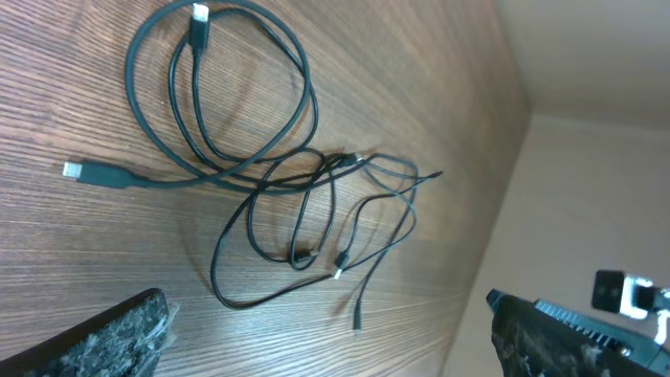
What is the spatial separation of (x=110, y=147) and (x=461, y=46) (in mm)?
458

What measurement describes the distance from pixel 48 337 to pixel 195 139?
0.141 metres

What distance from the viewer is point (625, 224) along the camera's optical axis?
76.4cm

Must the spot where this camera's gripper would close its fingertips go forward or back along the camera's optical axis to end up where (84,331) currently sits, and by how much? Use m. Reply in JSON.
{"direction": "back", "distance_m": 0.028}

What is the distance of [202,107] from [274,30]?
0.261 ft

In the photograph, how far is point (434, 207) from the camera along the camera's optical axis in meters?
0.560

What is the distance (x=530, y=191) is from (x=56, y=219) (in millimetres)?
960

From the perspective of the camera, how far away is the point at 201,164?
23.4 cm

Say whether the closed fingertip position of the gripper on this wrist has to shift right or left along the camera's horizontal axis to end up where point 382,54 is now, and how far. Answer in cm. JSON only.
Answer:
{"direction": "right", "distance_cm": 4.9}

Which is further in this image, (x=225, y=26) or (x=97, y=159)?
(x=225, y=26)

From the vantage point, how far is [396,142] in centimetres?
41.5

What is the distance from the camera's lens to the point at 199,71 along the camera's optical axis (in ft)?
0.707

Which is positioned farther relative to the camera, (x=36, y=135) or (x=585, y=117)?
(x=585, y=117)

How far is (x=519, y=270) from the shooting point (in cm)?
85.9

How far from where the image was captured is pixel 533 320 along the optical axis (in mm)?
79

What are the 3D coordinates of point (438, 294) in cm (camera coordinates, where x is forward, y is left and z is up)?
(69.6, -21.0, -21.6)

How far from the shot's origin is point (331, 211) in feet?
1.165

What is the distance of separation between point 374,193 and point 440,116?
0.557ft

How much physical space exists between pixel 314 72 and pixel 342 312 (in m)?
0.291

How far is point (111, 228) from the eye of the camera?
20.1 centimetres

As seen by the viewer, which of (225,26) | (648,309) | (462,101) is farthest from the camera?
(462,101)

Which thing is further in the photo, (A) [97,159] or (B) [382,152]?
(B) [382,152]

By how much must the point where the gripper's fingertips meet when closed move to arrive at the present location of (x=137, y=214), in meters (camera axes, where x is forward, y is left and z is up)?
(0.115, 0.122, 0.018)

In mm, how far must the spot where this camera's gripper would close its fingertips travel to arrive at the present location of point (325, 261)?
280

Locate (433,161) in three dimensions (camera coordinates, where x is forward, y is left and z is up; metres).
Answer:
(0.512, -0.148, 0.042)

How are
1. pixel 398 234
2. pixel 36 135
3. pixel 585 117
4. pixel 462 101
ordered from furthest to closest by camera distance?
pixel 585 117 > pixel 462 101 > pixel 398 234 > pixel 36 135

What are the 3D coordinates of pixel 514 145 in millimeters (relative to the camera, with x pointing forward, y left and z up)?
(840, -445, 111)
